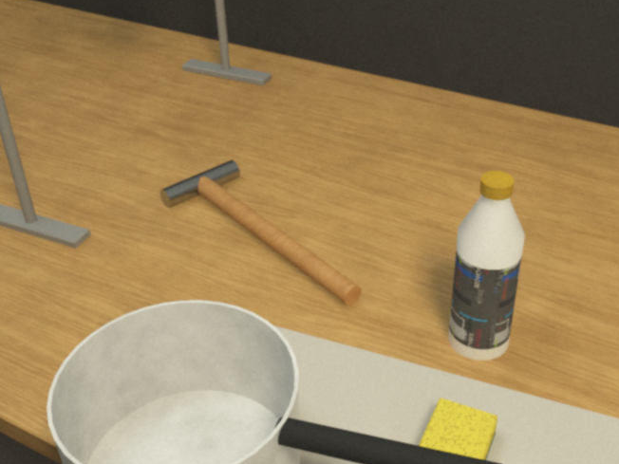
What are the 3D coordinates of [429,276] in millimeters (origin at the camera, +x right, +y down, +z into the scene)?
(139, 52, 937)

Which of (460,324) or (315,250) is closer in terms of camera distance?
(460,324)

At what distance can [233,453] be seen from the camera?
2.425 ft

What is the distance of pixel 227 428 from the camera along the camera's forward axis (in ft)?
2.501

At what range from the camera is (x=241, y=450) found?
0.741 m

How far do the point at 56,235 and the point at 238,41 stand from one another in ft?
2.053

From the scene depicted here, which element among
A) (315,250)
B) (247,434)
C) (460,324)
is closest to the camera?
(247,434)

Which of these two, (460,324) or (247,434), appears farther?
(460,324)

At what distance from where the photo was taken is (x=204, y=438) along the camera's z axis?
0.753 metres

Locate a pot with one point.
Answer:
(209, 413)

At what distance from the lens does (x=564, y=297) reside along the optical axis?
0.900 metres

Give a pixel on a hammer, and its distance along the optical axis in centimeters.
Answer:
(259, 227), 98.8 centimeters

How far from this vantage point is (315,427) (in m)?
0.612

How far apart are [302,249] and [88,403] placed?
0.317 metres

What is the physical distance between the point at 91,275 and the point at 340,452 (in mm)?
470

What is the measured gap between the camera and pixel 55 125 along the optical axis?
126.0cm

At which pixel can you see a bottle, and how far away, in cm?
(486, 271), 76.0 cm

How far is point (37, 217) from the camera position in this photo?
103.8cm

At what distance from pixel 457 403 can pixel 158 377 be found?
0.928 feet

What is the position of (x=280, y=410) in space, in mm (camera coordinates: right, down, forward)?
(-27, 166, 758)
